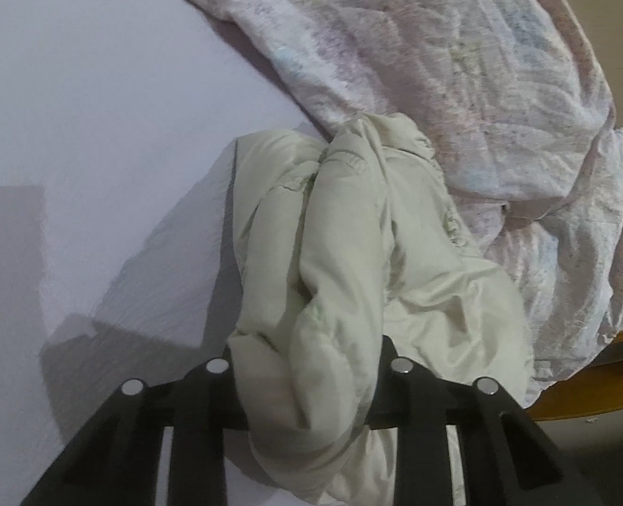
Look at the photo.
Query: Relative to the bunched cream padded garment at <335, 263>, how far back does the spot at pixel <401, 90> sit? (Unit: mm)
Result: 117
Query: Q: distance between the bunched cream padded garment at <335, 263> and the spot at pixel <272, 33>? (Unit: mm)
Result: 196
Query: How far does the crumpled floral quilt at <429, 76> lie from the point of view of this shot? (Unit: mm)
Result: 187
